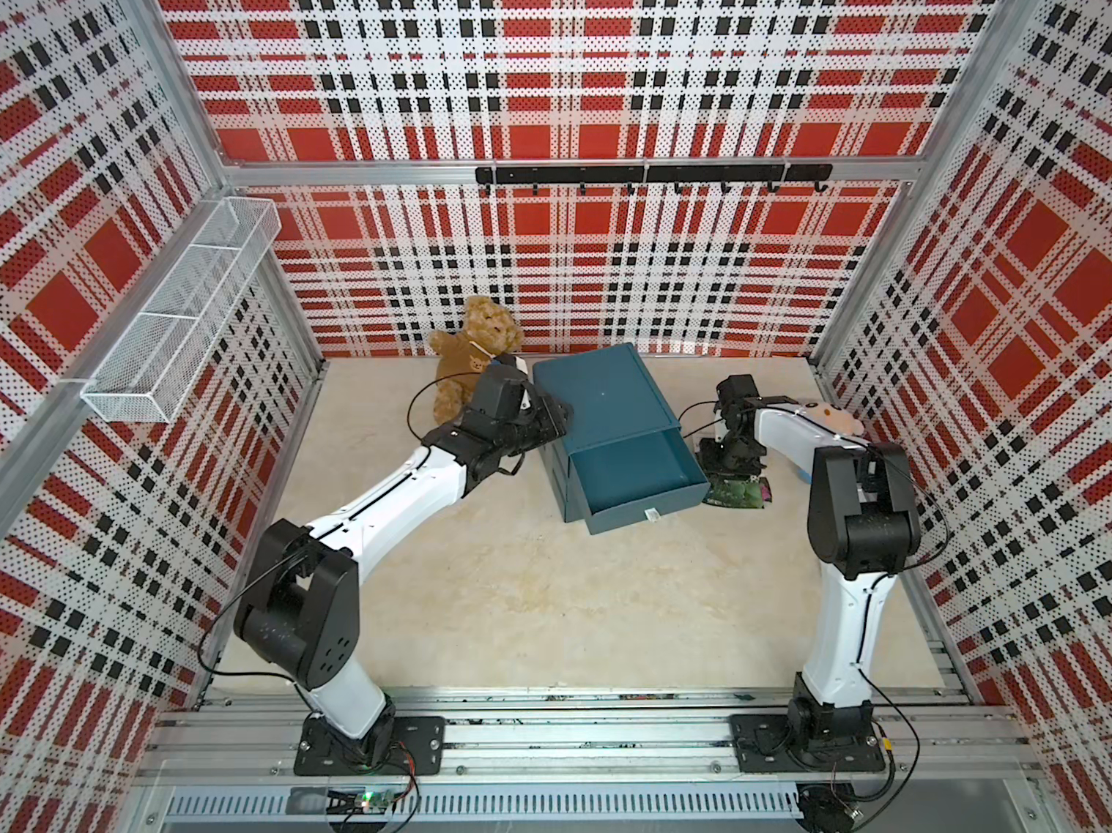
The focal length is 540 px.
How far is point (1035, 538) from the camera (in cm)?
73.7
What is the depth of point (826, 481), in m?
0.57
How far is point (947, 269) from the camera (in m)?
0.90
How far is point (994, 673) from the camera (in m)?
0.81
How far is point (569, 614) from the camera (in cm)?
87.2
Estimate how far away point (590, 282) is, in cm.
114.6
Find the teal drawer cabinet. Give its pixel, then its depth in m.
(624, 452), 0.811 m
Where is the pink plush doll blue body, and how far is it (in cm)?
(842, 424), 104.3 cm
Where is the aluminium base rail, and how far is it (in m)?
(655, 760), 0.741 m
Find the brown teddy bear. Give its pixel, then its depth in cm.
(490, 330), 111.7 cm
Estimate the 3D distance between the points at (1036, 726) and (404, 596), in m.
0.93
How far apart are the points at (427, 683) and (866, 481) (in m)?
0.67
